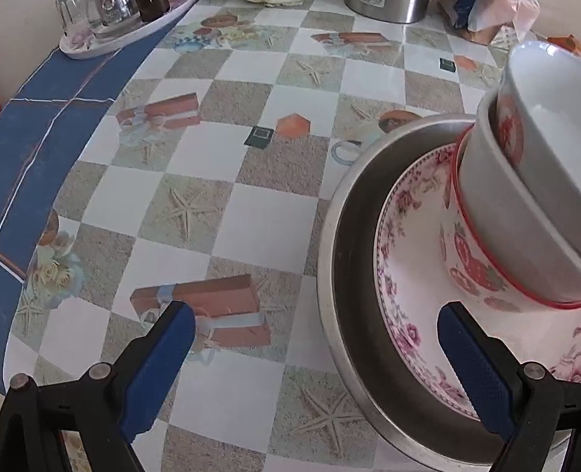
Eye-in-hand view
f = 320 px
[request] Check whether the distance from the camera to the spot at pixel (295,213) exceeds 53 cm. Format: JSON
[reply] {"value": false}
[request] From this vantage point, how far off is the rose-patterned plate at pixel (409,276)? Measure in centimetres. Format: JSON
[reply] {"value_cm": 17.5}
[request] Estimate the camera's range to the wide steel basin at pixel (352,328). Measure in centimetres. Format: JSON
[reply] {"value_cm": 14.2}
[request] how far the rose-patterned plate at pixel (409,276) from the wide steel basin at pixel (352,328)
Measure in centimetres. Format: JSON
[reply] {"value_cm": 5.6}
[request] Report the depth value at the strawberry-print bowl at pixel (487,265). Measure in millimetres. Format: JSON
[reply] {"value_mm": 113}
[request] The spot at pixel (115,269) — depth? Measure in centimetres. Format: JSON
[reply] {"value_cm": 21.8}
